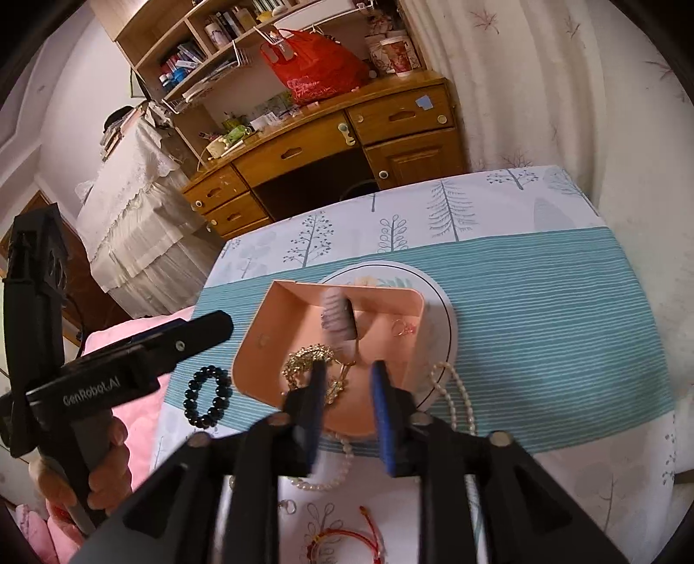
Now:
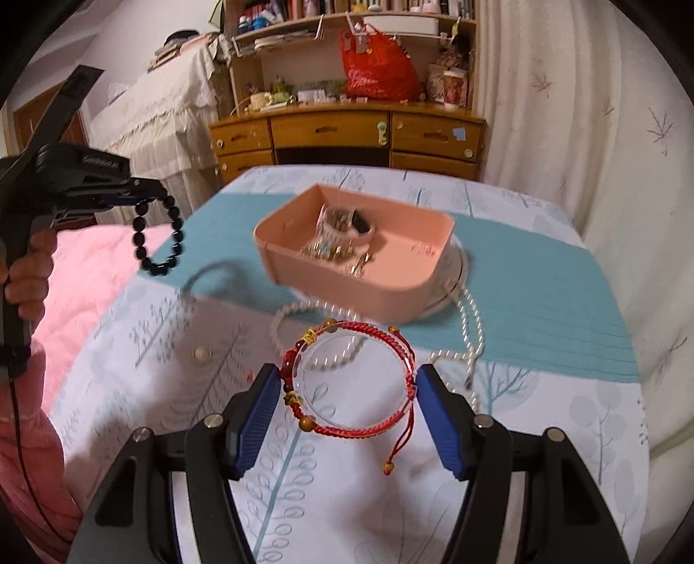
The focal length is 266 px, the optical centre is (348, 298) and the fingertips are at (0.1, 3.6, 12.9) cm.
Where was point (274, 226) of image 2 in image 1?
[249, 354]
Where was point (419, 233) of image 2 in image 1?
[395, 308]
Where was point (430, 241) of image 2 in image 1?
[408, 315]
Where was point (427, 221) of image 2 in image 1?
[398, 298]
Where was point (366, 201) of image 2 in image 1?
[328, 290]
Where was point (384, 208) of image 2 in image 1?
[348, 293]
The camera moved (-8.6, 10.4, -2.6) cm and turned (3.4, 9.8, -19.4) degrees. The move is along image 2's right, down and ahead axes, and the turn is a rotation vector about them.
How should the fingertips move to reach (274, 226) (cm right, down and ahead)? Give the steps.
Match in image 1: (249, 354)
Lens distortion: small
Corrected for the turn = (249, 354) rotated by (-3.4, -9.8, 19.4) degrees = (175, 328)
Parallax in y = 328 - 226 = 102 px
Pixels from centre = 328 - 298 = 30 px
Depth = (focal length * move down - pixels from centre * move ahead) / parallax = (266 * 10.4 - 30 * (-2.6)) / 102 = (2766.4 - (-78)) / 102 = 2844.4 / 102 = 27.9 cm
Right of the camera: about -8.1 cm
Down from the camera: about -8.0 cm
Offset = (right, down, depth) - fingertips = (-8.1, -8.0, 27.9) - (0.1, 3.6, 12.9) = (-8.2, -11.6, 15.0) cm
Would the fingertips close on that exact spot? no
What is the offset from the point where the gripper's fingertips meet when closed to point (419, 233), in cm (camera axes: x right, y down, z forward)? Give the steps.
Match in image 1: (395, 308)
Lens distortion: small
Corrected for the turn = (395, 308) rotated by (-3.4, -9.8, 19.4) degrees = (341, 331)
Parallax in y = 331 - 233 = 98 px
Pixels from centre = 331 - 298 = 33 px
Depth = (focal length * move down - pixels from centre * move ahead) / parallax = (266 * 10.4 - 33 * (-2.6)) / 98 = (2766.4 - (-85.8)) / 98 = 2852.2 / 98 = 29.1 cm
Right of the camera: about 8.2 cm
Down from the camera: about -7.6 cm
Offset = (right, down, depth) - fingertips = (8.2, -7.6, 29.1) - (0.1, 3.6, 12.9) = (8.1, -11.2, 16.2) cm
Would the fingertips close on that exact spot? no
